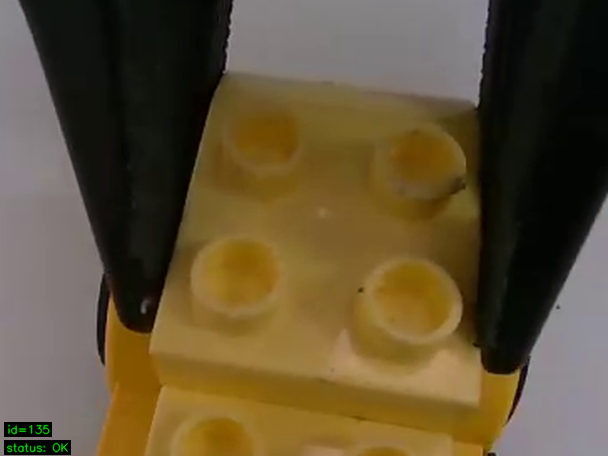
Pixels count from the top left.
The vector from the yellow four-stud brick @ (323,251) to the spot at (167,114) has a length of 0.8 inches.
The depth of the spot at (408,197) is 2.8 inches.
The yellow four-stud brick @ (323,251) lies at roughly 2.7 inches from the camera.
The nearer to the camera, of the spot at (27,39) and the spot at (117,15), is the spot at (117,15).
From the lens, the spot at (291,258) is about 2.7 inches away.
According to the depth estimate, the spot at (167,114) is 2.5 inches from the camera.
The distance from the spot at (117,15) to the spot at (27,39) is 4.7 inches.
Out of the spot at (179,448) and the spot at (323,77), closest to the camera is the spot at (179,448).
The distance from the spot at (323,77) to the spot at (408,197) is 3.6 inches.
